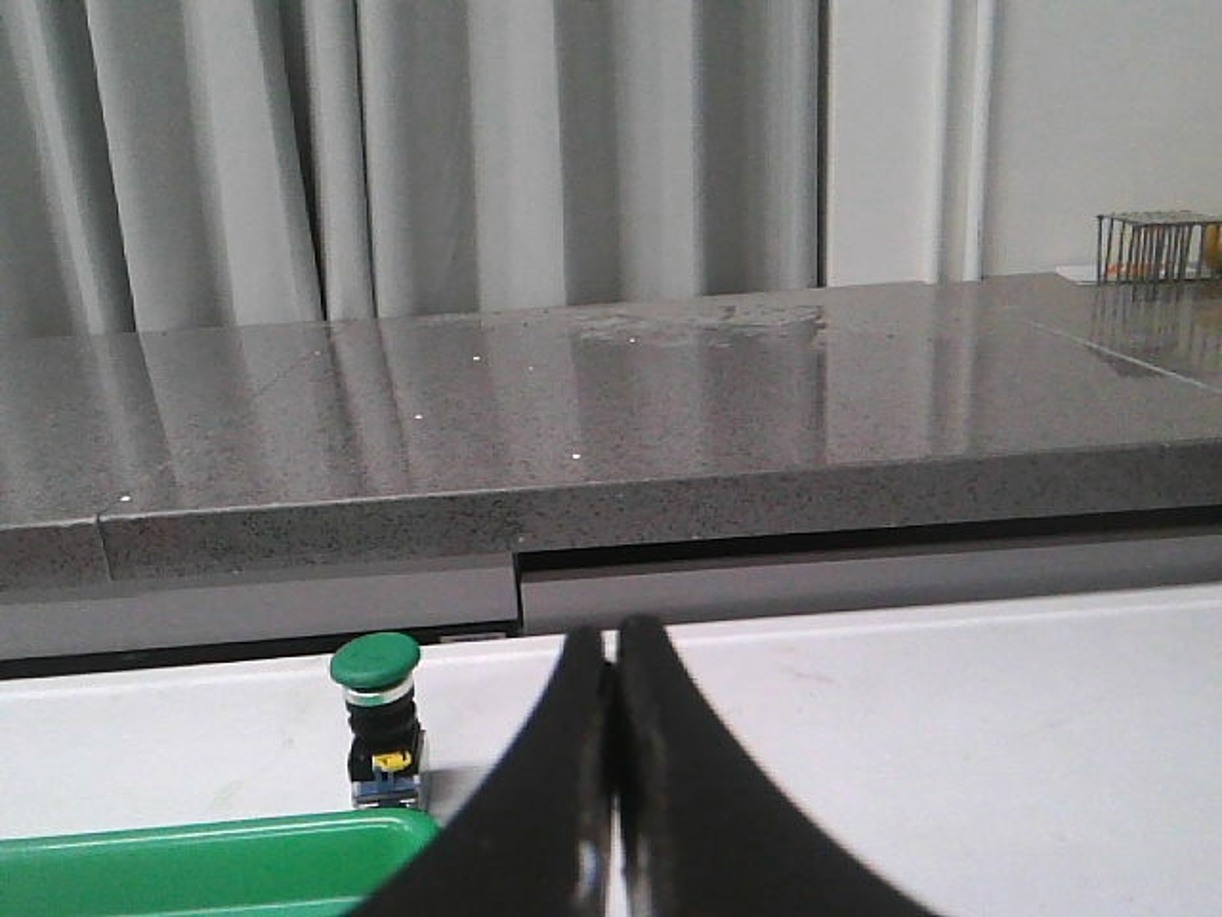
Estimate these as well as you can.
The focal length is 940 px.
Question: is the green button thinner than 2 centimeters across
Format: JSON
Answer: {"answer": false}

